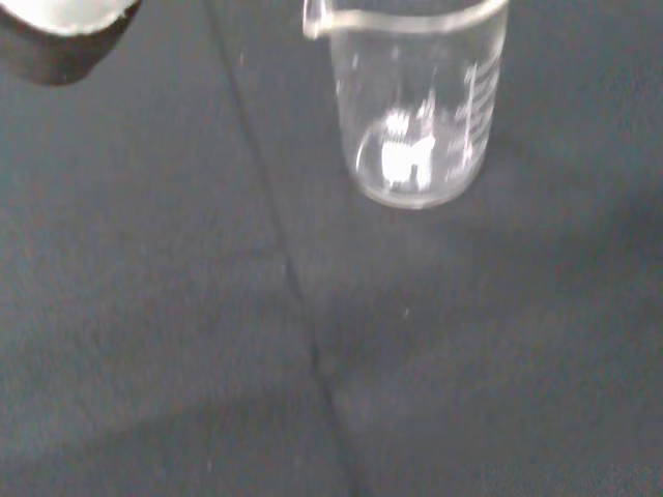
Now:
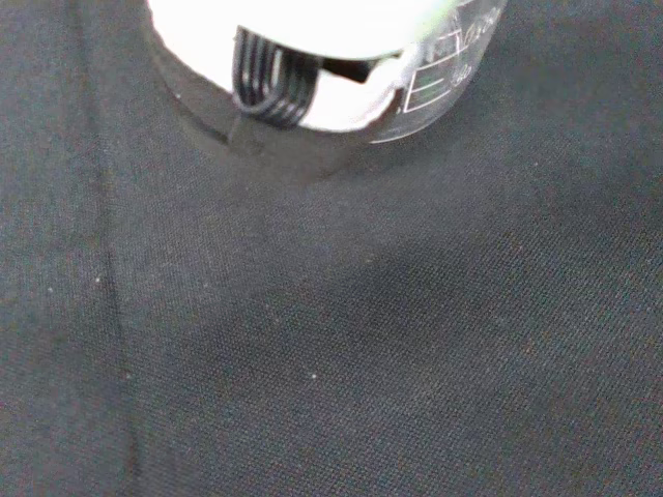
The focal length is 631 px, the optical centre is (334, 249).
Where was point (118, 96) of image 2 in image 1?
[279, 173]
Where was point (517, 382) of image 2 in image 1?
[514, 318]
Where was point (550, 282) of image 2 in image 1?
[532, 266]
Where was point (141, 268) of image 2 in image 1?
[304, 267]
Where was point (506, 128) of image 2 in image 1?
[505, 182]
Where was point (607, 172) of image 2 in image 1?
[565, 205]
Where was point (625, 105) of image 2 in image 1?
[576, 165]
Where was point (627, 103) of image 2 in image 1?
[577, 164]
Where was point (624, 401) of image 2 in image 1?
[573, 325]
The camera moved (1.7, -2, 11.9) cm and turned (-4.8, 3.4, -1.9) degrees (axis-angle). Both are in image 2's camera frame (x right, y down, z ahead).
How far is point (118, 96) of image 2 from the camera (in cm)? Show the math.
Match in image 1: (279, 173)
Lens distortion: small
Without the rotation = (279, 173) rotated by (4.8, -3.4, 1.9) degrees = (243, 116)
Disparity in x = 243 - 118 = 125 px
Pixels from centre = 243 - 334 = -91 px
Depth = (focal length × move right - pixels from centre × move ahead) / disparity = (631 × 1.7 - (-91) × 11.9) / 125 = (1072.7 - (-1082.9)) / 125 = 2155.6 / 125 = 17.2 cm
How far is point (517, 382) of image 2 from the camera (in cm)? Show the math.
Match in image 1: (514, 318)
Lens distortion: small
Without the rotation = (514, 318) rotated by (4.8, -3.4, 1.9) degrees = (472, 269)
Disparity in y = 269 - 382 = -113 px
Pixels from centre = 269 - 249 = 20 px
Depth = (focal length × move down - pixels from centre × move ahead) / disparity = (631 × (-2) - 20 × 11.9) / (-113) = (-1262 - 238) / (-113) = -1500 / (-113) = 13.3 cm
